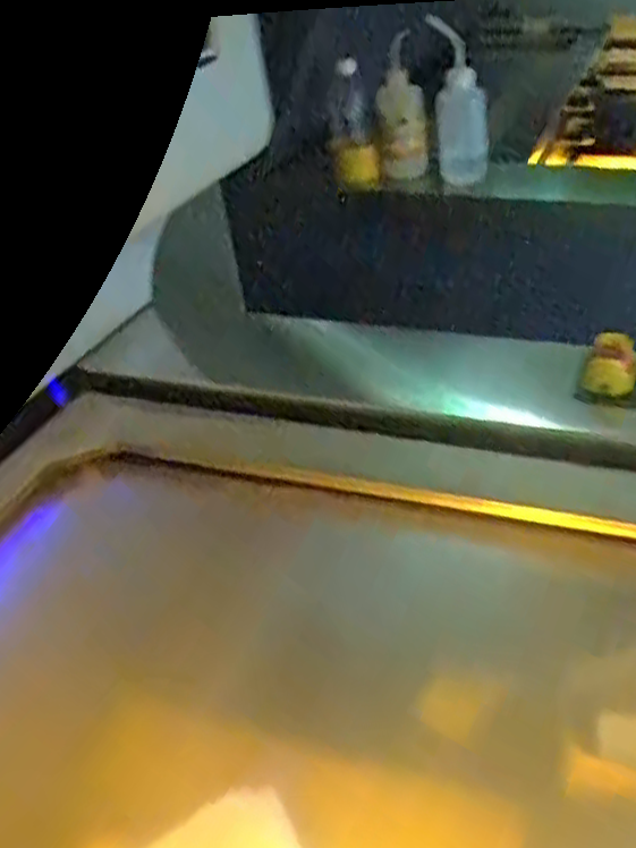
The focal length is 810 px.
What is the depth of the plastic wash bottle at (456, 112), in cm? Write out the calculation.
Edge pixels: (443, 21), (459, 189)
Real size ≈ 26.0 cm
Apparent size = sqrt((459 - 443)^2 + (189 - 21)^2) = 169 px
Depth = focal length * real size / apparent size = 810 * 26.0 / 169 = 124.6 cm
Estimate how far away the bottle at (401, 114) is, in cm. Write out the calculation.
Edge pixels: (397, 33), (413, 180)
Real size ≈ 23.1 cm
Apparent size = sqrt((413 - 397)^2 + (180 - 33)^2) = 148 px
Depth = focal length * real size / apparent size = 810 * 23.1 / 148 = 126.4 cm
